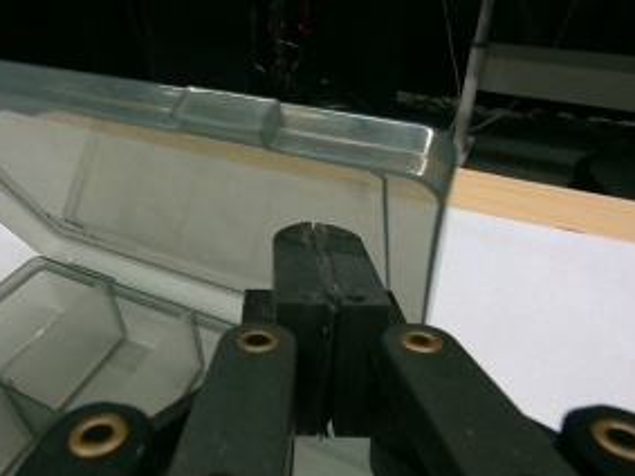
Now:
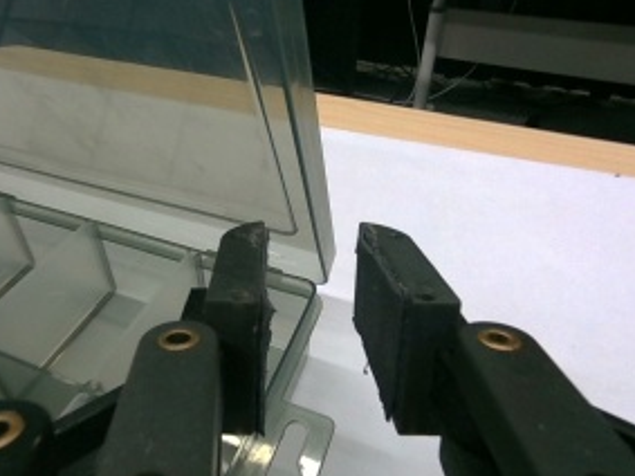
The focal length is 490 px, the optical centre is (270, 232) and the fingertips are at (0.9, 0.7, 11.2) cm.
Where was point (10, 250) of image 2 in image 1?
[112, 332]
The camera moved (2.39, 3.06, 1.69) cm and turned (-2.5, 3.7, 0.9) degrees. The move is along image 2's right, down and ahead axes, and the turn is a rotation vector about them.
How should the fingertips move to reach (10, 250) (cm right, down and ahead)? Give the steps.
Same point in image 1: (112, 332)
Lens distortion: small
Without the rotation = (112, 332) rotated by (2.5, -3.7, -0.9) degrees = (79, 315)
Disparity in x = 79 - 10 = 69 px
Pixels from centre = 79 - 270 = -191 px
Depth = (focal length * move right - pixels from centre * move ahead) / disparity = (490 * 2.39 - (-191) * 1.69) / 69 = (1171.1 - (-322.79)) / 69 = 1493.89 / 69 = 21.7 cm
Right of the camera = (x - centre x) * depth / focal length = (10 - 270) * 21.7 / 490 = -11.5 cm
Down from the camera = (y - centre y) * depth / focal length = (250 - 232) * 21.7 / 490 = 0.8 cm
From the fingertips = (right, down, depth) - fingertips = (-11.5, 0.8, 21.7) - (0.9, 0.7, 11.2) = (-12.4, 0.1, 10.5) cm
Would the fingertips close on that exact spot? no
